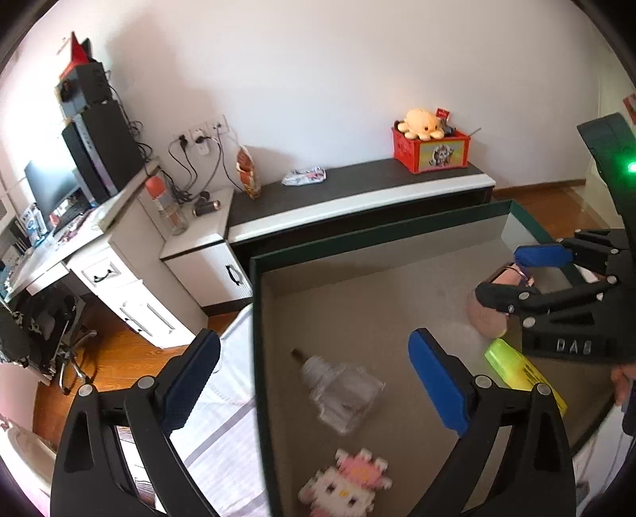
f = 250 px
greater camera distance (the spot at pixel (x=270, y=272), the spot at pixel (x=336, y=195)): the spot at pixel (x=336, y=195)
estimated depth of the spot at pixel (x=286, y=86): 81.5 cm
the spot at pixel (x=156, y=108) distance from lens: 74.5 cm
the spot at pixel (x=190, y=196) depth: 104.6 cm
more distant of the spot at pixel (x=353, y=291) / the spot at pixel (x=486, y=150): the spot at pixel (x=486, y=150)
